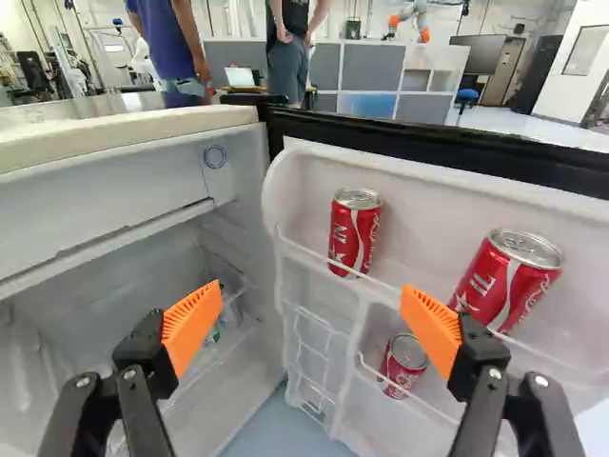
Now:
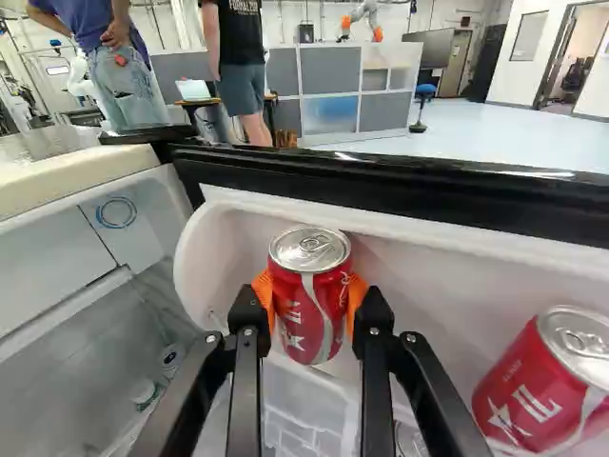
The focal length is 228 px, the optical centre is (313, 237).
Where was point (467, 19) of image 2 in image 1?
[521, 27]
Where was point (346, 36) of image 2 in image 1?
[392, 35]
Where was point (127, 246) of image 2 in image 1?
[215, 183]
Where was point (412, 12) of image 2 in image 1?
[463, 15]
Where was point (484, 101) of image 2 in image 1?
[530, 113]
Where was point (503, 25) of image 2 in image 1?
[559, 36]
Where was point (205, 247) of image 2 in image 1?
[285, 177]
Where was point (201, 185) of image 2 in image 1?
[284, 137]
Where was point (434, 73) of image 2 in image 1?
[479, 80]
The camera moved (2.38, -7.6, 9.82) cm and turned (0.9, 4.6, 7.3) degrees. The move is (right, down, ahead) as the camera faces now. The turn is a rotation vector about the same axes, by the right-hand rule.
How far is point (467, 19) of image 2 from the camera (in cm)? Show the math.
Same point in image 1: (521, 27)
Lens distortion: too large to triangulate
Estimated depth ≈ 640.9 cm
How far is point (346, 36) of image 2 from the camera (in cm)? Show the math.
Same point in image 1: (392, 35)
Lens distortion: small
Without the rotation = (392, 35) rotated by (-0.9, -4.6, -7.3) degrees = (346, 38)
Shift in y = 38 - 36 = 2 px, too small to triangulate
Estimated depth ≈ 305.1 cm
